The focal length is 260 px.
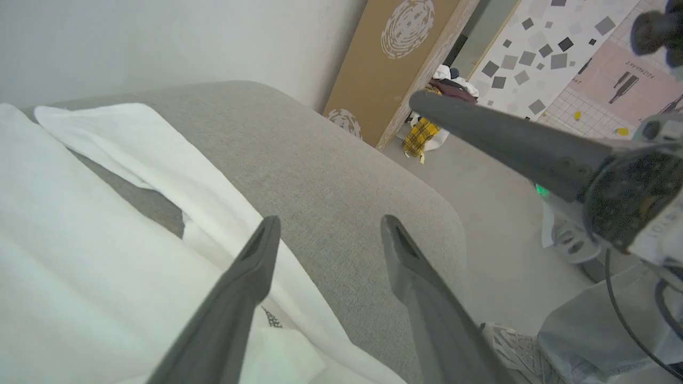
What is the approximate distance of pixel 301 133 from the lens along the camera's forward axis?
14.86 inches

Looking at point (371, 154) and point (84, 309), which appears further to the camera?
point (371, 154)

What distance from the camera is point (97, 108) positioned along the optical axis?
26.9 cm

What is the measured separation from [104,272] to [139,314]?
0.036m

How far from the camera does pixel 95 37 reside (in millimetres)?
352

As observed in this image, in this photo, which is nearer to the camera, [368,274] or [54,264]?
[54,264]

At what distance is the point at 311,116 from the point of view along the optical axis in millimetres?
434

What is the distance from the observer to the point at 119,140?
0.242 m

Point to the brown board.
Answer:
(373,90)

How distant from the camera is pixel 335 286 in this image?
21.3cm

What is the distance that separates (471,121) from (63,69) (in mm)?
512

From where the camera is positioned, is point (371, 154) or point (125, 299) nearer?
point (125, 299)

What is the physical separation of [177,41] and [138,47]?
6.8cm

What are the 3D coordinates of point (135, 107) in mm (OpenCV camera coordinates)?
(-229, -89, 290)

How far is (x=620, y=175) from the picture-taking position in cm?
9.5

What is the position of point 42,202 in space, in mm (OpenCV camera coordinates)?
(-203, 11, 171)

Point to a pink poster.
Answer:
[629,80]

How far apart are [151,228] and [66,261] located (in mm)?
48

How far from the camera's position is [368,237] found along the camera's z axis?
0.269 meters
